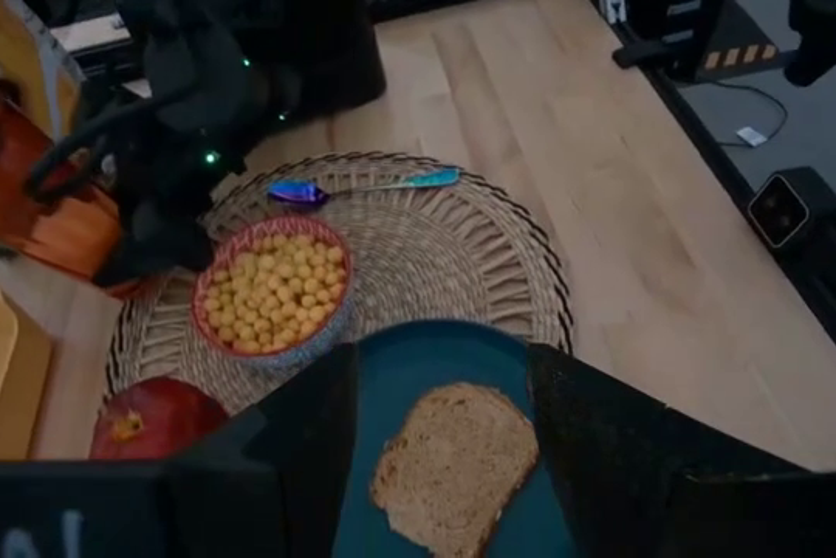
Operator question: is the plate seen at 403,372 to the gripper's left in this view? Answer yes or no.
Yes
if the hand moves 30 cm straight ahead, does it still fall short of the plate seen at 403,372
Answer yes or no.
No
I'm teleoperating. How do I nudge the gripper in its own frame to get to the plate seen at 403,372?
1.3 cm left, 12.6 cm down, 21.9 cm forward
